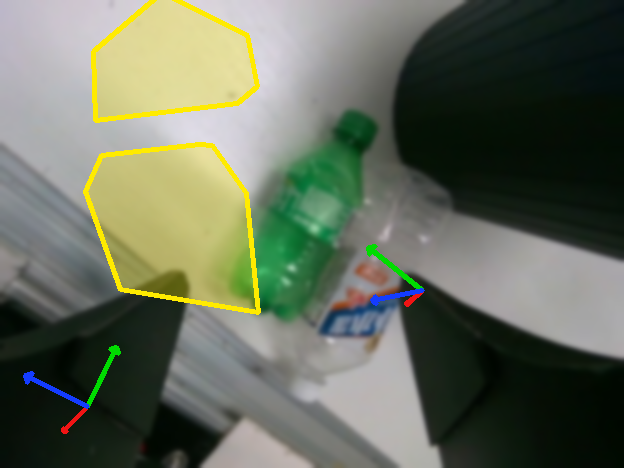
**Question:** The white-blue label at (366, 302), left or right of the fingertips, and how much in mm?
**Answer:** right 50mm

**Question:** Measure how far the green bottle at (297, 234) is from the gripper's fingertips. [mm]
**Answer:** 117mm

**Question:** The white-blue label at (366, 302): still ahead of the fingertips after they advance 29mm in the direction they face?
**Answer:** yes

